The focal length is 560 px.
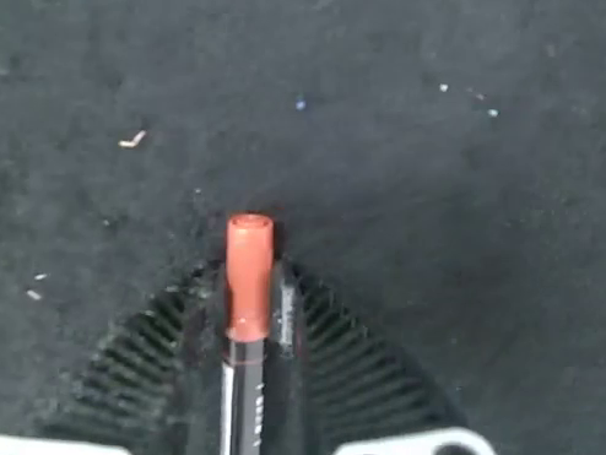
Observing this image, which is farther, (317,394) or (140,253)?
(140,253)

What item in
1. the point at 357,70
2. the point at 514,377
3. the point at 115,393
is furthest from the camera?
the point at 514,377

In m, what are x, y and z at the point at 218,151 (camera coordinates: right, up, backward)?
(-0.018, 0.016, -0.118)

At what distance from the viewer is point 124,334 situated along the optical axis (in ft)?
0.339

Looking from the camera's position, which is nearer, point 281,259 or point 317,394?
point 317,394

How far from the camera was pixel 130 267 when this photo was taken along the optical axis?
0.127 metres

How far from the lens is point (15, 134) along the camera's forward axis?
11.4 centimetres

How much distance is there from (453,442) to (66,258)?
0.090 m

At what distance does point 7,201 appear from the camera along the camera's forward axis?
0.390 ft

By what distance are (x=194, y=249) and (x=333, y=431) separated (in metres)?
0.056

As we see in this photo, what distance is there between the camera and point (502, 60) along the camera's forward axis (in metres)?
0.116

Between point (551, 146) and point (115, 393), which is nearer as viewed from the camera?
point (115, 393)

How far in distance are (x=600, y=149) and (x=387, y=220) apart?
0.160 ft

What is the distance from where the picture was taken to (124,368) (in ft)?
0.314

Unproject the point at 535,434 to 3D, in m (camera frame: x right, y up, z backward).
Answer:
(0.061, -0.054, -0.152)

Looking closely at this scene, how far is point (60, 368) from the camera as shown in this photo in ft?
0.444

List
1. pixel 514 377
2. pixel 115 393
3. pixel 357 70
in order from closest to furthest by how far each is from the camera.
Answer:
1. pixel 115 393
2. pixel 357 70
3. pixel 514 377

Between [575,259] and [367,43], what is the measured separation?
0.233 ft

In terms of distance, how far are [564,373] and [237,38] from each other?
0.115 m

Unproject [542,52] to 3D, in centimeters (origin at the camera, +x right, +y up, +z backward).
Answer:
(4.9, 3.6, -11.6)

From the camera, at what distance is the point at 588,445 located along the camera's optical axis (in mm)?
154

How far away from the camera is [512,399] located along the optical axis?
0.147 m

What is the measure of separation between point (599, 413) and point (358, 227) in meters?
0.084
